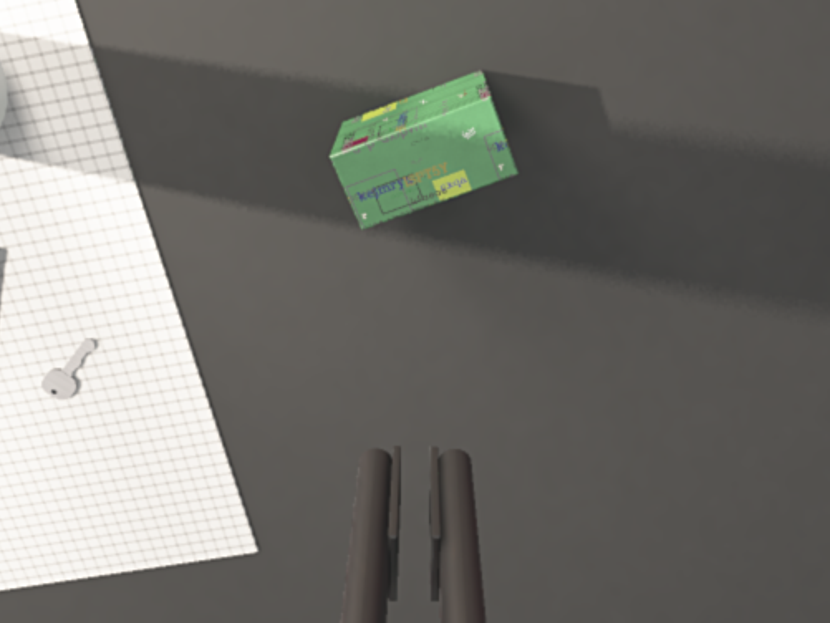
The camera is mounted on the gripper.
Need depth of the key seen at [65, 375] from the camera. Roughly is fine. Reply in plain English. The key seen at [65, 375] is at a depth of 52cm.
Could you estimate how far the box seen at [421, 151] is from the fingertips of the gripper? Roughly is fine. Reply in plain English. The gap between the jaw tips and the box seen at [421, 151] is about 24cm.
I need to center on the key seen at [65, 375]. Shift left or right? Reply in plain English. From the hand's current position, the key seen at [65, 375] is to the left.
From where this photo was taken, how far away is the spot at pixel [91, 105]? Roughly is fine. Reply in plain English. Measured from the camera, the spot at pixel [91, 105] is 46cm away.
